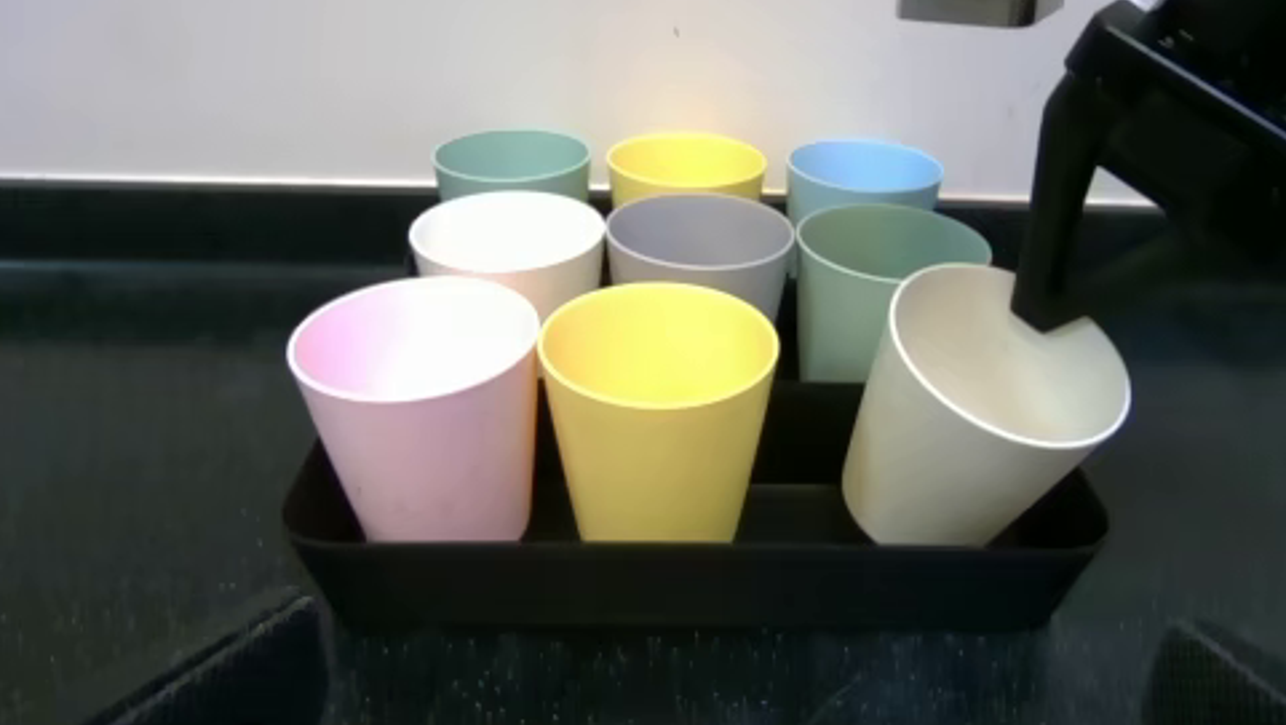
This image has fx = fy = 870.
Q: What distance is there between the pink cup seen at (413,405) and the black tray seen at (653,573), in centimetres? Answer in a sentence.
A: The segment joining the pink cup seen at (413,405) and the black tray seen at (653,573) has a length of 8.8 centimetres.
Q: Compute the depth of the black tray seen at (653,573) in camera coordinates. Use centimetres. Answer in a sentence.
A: The black tray seen at (653,573) sits 26.6 centimetres from the camera.
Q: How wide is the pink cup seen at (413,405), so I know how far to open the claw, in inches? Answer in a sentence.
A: The pink cup seen at (413,405) is roughly 2.6 inches across.
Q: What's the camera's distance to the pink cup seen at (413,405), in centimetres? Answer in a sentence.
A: Along the camera's viewing axis, the pink cup seen at (413,405) is 23.9 centimetres out.
